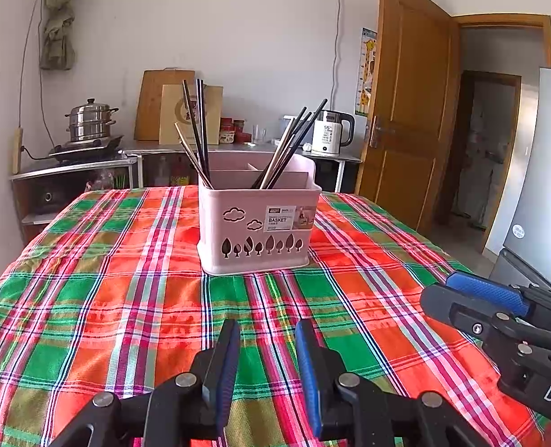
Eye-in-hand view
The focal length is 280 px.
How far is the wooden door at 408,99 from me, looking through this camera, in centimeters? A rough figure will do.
It's roughly 139 centimeters from the lens.
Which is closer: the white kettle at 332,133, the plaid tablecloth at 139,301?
That would be the plaid tablecloth.
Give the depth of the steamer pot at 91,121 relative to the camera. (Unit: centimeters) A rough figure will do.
Somewhere near 109 centimeters.
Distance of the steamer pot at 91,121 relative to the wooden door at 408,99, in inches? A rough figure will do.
About 68 inches apart.
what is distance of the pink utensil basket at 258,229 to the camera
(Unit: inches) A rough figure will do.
Maybe 13 inches.
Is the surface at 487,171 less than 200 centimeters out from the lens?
Nope
